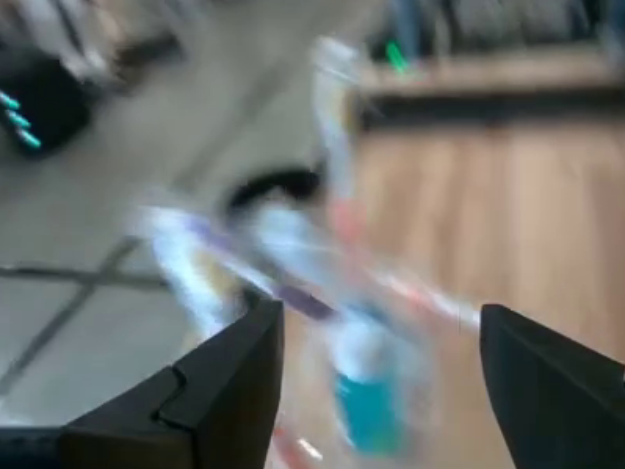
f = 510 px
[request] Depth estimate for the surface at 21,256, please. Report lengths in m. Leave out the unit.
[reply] 2.27
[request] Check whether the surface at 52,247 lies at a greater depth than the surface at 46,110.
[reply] no
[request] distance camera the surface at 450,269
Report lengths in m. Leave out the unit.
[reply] 0.38
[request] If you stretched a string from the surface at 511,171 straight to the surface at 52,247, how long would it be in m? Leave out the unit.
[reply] 2.25
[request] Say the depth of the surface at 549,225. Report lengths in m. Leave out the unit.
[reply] 0.40
